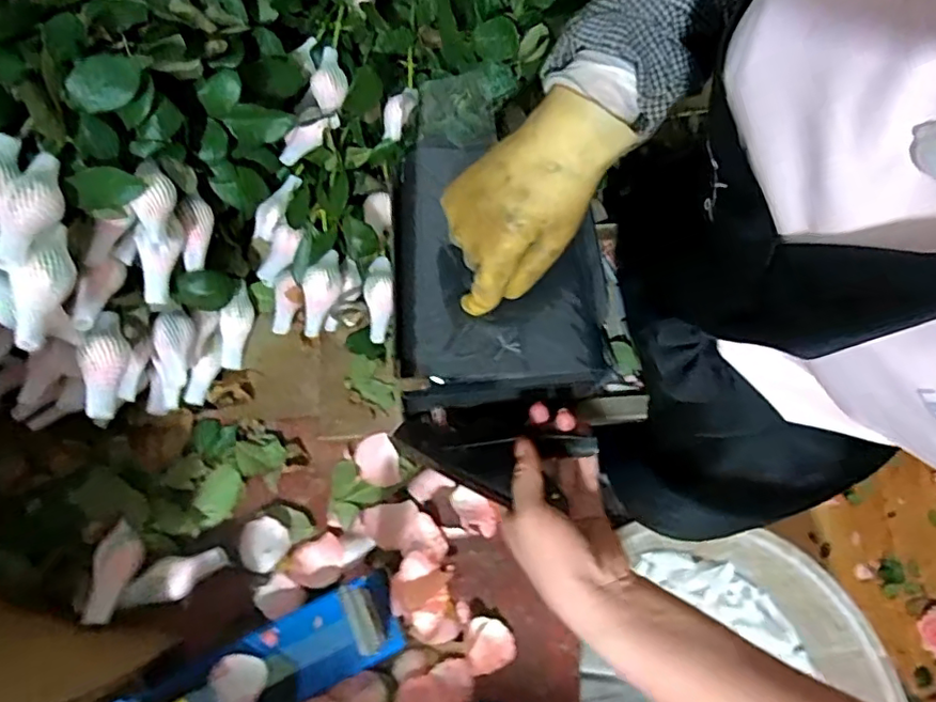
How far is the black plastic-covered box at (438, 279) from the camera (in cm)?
48.7
